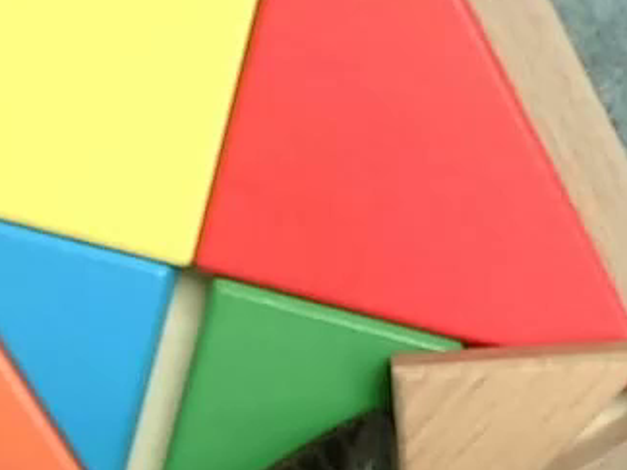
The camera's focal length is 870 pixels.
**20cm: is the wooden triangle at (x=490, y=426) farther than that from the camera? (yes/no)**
No.

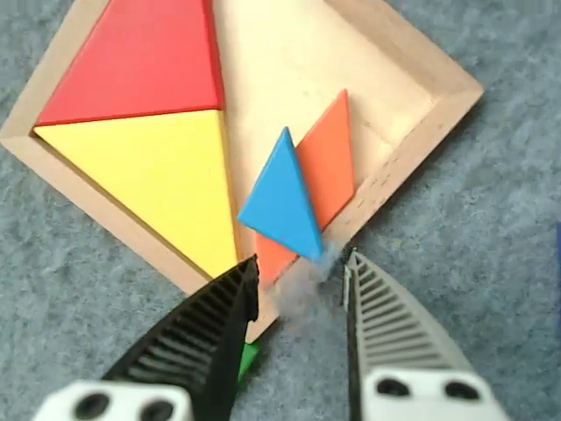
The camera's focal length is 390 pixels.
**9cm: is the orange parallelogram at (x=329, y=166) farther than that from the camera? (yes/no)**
Yes.

